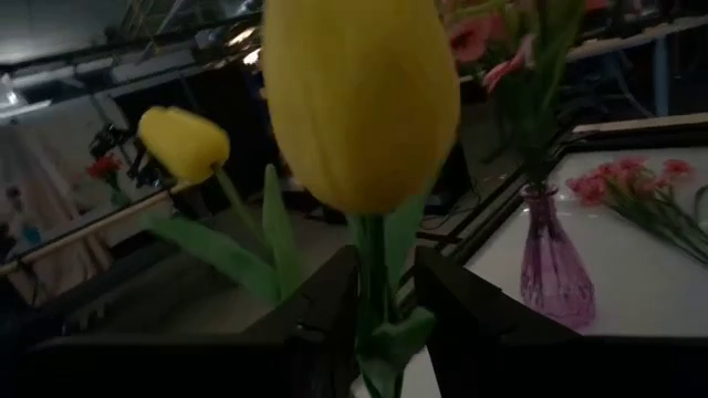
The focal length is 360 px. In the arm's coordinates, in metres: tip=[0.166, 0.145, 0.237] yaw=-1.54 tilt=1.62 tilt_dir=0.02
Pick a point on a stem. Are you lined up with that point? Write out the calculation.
Stem: pixel (371, 275)
Where the gripper would land if it went straight down: below the picture
Offset right in the picture ≈ -0.004 m
Offset up in the picture ≈ -0.015 m, after correcting for the viewing angle (in raw pixels, the point is above the landing spot)
Picture right, in the arm's axes = (cos(yaw), sin(yaw)) = (cos(-1.54), sin(-1.54)) = (0.031, -1.000)
Picture up, in the arm's axes = (-sin(yaw), cos(yaw)) = (1.000, 0.031)
Move = offset right × picture right + offset up × picture up = -0.004 × (0.031, -1.000) + (-0.015) × (1.000, 0.031) = (-0.015, 0.004) m
New position = tip + move = (0.166, 0.145) + (-0.015, 0.004) = (0.151, 0.149) m
Distance to move = √((-0.015)² + 0.004²) = 0.016 m
Lined up (within 0.02 m)? 0.016 < 0.02, so yes
